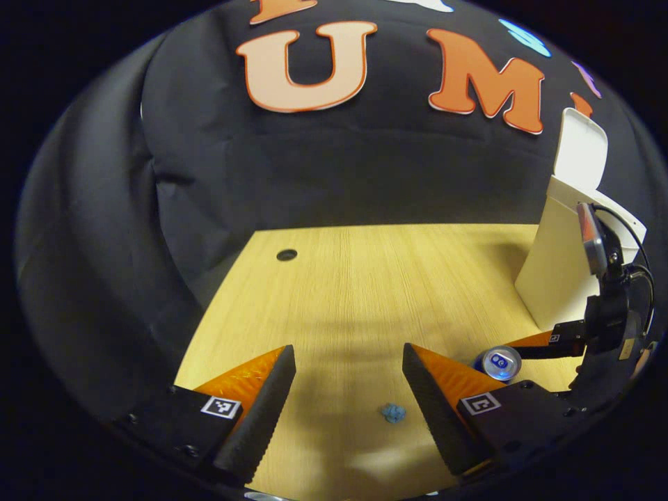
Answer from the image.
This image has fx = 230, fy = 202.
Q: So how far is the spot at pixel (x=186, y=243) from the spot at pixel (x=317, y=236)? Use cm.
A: 32.7 cm or so.
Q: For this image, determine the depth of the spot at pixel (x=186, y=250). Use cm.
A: Depth: 46.2 cm.
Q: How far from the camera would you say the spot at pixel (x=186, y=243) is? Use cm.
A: 45.6 cm.
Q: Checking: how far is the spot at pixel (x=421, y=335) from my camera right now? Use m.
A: Maybe 0.282 m.
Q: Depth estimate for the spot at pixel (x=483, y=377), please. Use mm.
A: Close to 77 mm.
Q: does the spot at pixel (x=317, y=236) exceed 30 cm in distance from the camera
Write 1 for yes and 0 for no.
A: 1
